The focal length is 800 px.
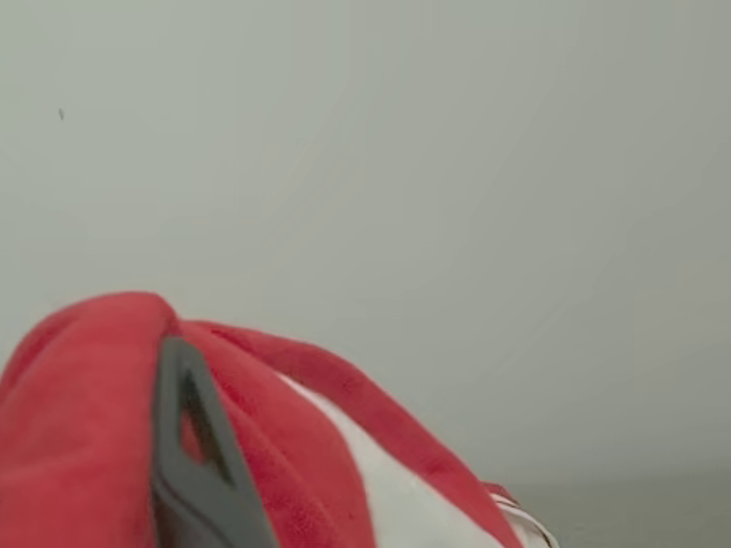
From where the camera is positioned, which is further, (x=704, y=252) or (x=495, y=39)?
(x=704, y=252)

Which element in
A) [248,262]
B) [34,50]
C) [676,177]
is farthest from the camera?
[676,177]

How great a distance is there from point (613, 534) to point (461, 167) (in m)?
0.292

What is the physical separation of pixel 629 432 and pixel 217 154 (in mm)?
452

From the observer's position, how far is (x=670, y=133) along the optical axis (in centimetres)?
71.4

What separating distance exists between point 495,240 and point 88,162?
33.4 cm

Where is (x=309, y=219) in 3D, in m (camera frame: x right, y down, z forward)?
(-0.046, -0.044, 0.638)

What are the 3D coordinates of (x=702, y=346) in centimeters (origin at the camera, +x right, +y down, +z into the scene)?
(28.4, 6.5, 77.8)

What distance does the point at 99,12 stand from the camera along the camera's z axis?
1.804ft

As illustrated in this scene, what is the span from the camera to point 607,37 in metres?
0.676

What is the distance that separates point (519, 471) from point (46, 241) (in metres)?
0.464

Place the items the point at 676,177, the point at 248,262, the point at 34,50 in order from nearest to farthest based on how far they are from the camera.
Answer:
the point at 34,50 < the point at 248,262 < the point at 676,177

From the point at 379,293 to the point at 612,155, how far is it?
0.213 m

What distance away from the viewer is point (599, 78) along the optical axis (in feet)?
2.238

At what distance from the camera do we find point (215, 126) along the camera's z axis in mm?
597

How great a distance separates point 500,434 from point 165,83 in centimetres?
41.9

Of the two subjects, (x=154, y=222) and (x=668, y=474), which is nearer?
(x=154, y=222)

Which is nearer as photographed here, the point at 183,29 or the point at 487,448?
the point at 183,29

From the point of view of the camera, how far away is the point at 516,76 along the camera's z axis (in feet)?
2.170

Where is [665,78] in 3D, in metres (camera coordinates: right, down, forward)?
(0.225, -0.152, 0.700)

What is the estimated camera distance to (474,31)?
64.3 cm

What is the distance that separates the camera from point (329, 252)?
0.650 metres

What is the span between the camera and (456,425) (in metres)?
0.725
